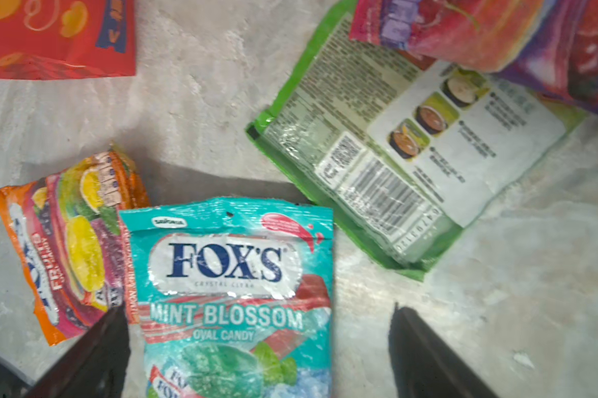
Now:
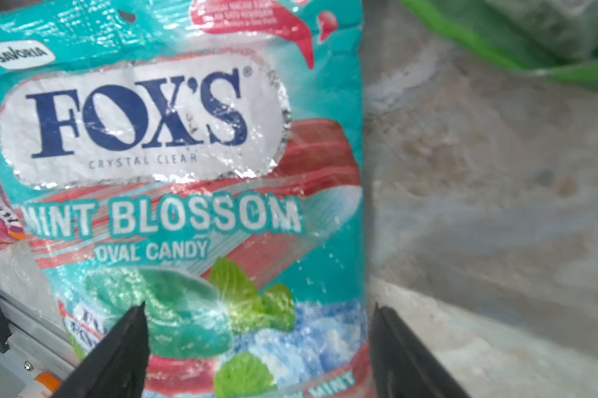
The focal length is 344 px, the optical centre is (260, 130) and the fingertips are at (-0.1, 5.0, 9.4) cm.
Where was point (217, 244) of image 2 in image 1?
[259, 333]
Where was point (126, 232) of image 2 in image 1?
[211, 323]
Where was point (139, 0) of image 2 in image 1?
[238, 210]
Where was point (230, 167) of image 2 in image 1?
[270, 292]
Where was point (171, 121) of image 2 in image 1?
[242, 265]
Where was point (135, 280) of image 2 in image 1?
[213, 351]
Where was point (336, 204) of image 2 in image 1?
[319, 316]
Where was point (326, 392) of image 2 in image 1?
out of view
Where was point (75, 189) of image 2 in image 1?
[186, 296]
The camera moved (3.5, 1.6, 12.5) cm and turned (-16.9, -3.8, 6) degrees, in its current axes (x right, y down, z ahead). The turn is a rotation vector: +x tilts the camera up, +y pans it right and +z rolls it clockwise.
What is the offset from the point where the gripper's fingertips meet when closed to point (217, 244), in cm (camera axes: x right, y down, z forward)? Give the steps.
Same point in image 1: (259, 333)
Lens distortion: small
With the camera's turn undone = (259, 333) rotated by (16.9, 3.8, -6) degrees = (295, 212)
Disparity in x = 295 - 217 = 78 px
Pixels from centre = 295 - 260 = 35 px
Depth = (focal length * move right - pixels from centre * move ahead) / disparity = (344 * 3.5 - 35 * 12.5) / 78 = (1204 - 437.5) / 78 = 766.5 / 78 = 9.8 cm
Right of the camera ~ -1.2 cm
Down from the camera ~ 3.0 cm
From the fingertips = (right, down, depth) - fingertips = (-1.2, 3.0, 9.8) - (-0.1, 5.0, 9.4) = (-1.1, -2.0, 0.4) cm
Between the fingers? maybe
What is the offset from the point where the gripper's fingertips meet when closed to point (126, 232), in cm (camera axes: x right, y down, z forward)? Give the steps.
Same point in image 1: (211, 323)
Lens distortion: small
With the camera's turn undone = (211, 323) rotated by (16.9, 3.8, -6) degrees = (251, 207)
Disparity in x = 251 - 126 = 125 px
Pixels from centre = 251 - 260 = -9 px
Depth = (focal length * move right - pixels from centre * move ahead) / disparity = (344 * 3.5 - (-9) * 12.5) / 125 = (1204 - (-112.5)) / 125 = 1316.5 / 125 = 10.5 cm
Right of the camera ~ -4.1 cm
Down from the camera ~ 2.9 cm
From the fingertips = (right, down, depth) - fingertips = (-4.1, 2.9, 10.5) - (-0.1, 5.0, 9.4) = (-4.0, -2.1, 1.1) cm
Between the fingers? no
